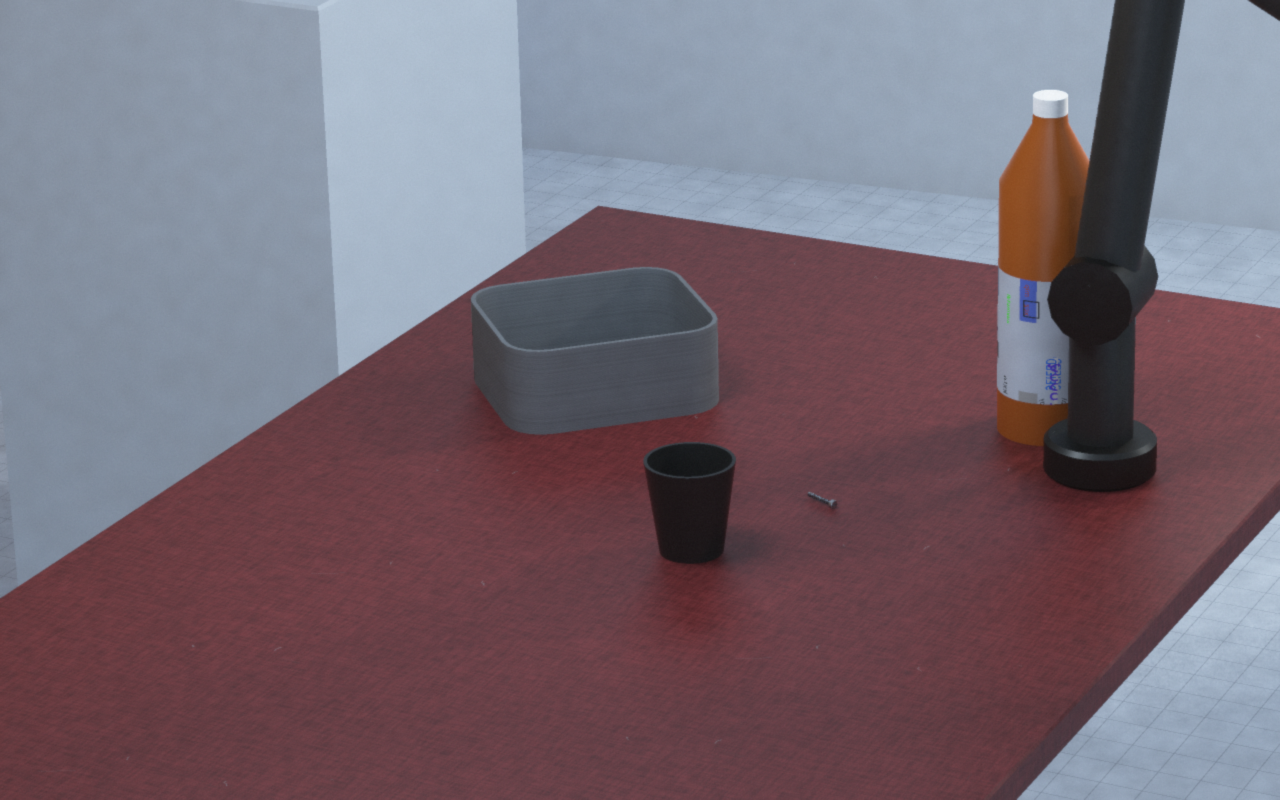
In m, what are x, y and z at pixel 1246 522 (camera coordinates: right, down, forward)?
(0.514, 0.104, 3.533)

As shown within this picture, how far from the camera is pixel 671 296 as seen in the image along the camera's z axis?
12.787 feet

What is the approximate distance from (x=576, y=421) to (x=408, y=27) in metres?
1.24

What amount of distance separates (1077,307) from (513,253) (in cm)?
174.2

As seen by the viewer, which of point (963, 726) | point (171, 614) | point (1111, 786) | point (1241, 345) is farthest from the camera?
point (1111, 786)

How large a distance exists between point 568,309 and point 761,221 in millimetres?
2753

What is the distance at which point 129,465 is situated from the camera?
505.0cm

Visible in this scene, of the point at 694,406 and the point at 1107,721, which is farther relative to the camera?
the point at 1107,721

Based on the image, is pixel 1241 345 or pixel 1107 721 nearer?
pixel 1241 345

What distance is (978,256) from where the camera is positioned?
21.180ft

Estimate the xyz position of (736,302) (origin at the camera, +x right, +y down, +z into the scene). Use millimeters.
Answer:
(93, -94, 4037)

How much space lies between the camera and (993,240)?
6.52m

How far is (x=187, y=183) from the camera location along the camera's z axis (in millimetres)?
4860

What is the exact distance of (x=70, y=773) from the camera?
314.6 centimetres

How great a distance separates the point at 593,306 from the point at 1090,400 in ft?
1.79

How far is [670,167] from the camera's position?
22.584 feet

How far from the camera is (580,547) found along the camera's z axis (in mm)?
3509
